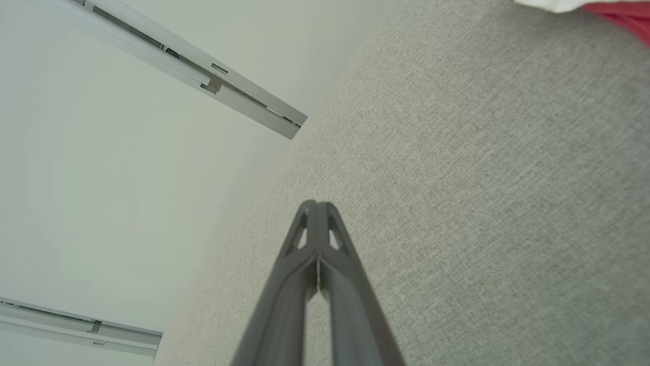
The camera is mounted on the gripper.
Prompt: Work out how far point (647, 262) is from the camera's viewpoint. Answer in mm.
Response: It's roughly 107 mm from the lens.

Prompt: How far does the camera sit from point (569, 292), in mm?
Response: About 122 mm from the camera.

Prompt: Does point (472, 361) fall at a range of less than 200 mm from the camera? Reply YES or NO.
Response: YES

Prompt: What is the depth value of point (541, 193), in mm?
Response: It's about 142 mm away.

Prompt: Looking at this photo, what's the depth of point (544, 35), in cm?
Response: Approximately 17.0 cm.

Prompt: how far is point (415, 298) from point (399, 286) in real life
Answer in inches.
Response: Roughly 0.5 in in a straight line.

